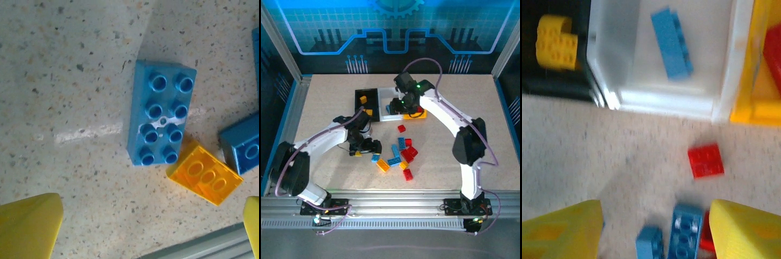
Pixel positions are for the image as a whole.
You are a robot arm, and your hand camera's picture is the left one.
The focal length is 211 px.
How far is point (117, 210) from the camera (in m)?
0.175
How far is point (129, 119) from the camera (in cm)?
14.1
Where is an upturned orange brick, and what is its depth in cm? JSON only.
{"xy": [204, 174], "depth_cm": 15.6}
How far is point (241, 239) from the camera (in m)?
0.267
